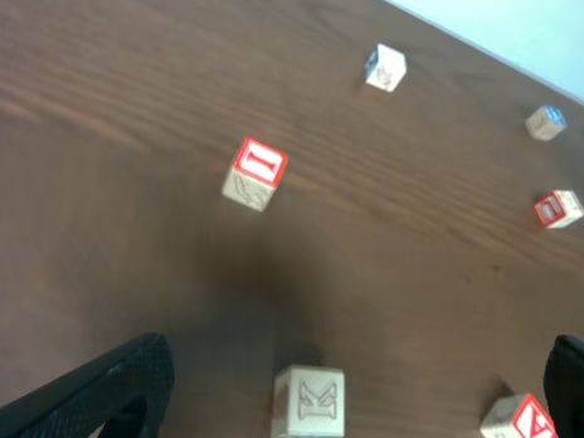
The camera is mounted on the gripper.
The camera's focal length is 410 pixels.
(1) Could you estimate how far the red-marked cube located at (558, 209) is from the camera? Tell me briefly.
Solution: I'd say 41.9 cm.
(2) need width of the block located at (261, 161)
Tell me briefly.
Solution: 3.0 cm
(3) How wide is the red-marked cube located at (558, 209), for grasping purposes? Tell me briefly.
Solution: I'd say 4.6 cm.
